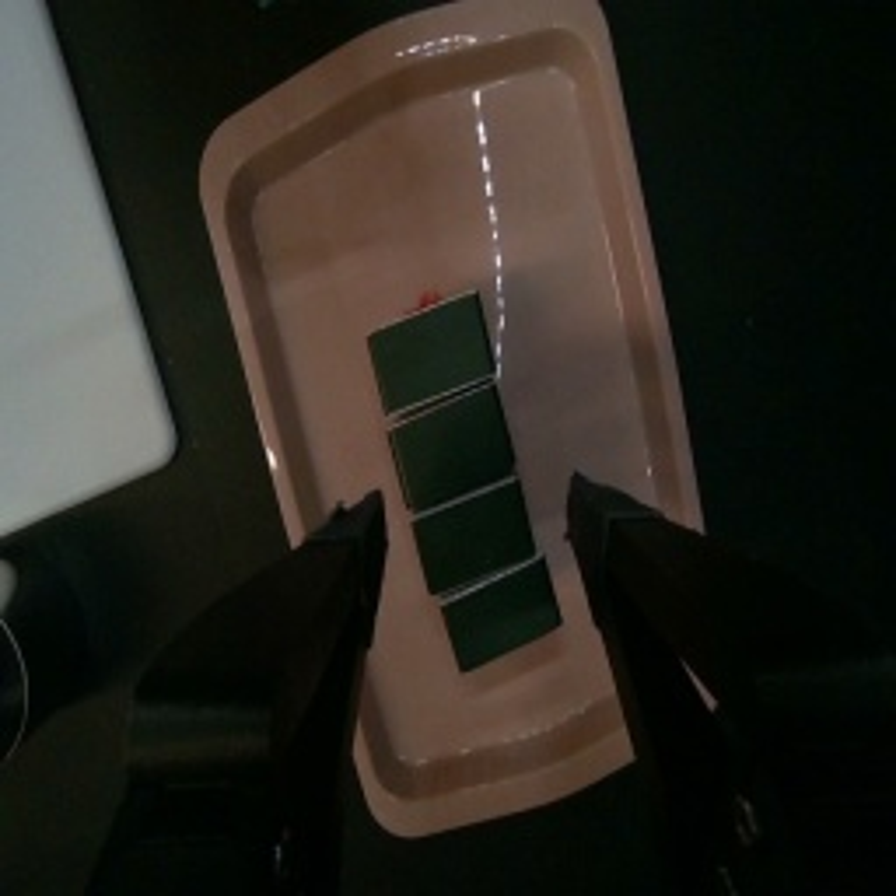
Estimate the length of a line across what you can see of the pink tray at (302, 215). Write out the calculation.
Actual size ≈ 14.7 cm
Opposite edges: (271, 461), (668, 362)
Size in the image = sqrt((668 - 271)^2 + (461 - 362)^2) = 409 px
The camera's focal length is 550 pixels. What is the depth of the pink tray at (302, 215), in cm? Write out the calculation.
Depth = focal length * actual size / size in the image = 550 * 14.7 / 409 = 19.8 cm
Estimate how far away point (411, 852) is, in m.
0.230
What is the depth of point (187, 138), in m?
0.194
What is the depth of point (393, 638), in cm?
21.8
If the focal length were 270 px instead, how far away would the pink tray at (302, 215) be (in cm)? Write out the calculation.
Depth = focal length * actual size / size in the image = 270 * 14.7 / 409 = 9.7 cm
